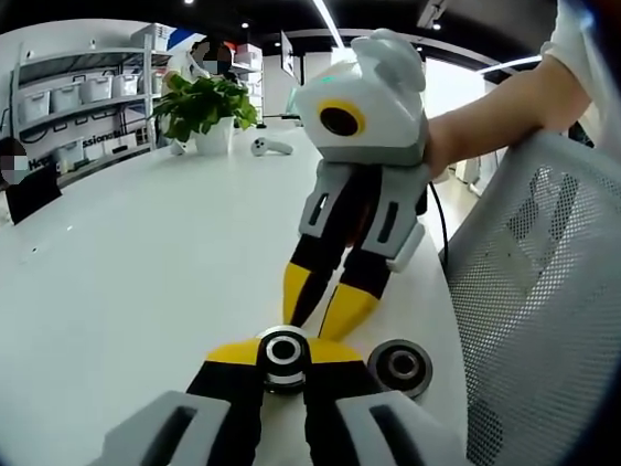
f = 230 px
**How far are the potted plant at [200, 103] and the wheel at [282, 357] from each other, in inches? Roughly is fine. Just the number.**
30

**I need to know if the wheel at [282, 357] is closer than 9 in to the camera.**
yes

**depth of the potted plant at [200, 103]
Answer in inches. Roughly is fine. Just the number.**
23

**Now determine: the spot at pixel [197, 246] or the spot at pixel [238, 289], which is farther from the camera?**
spot at pixel [197, 246]

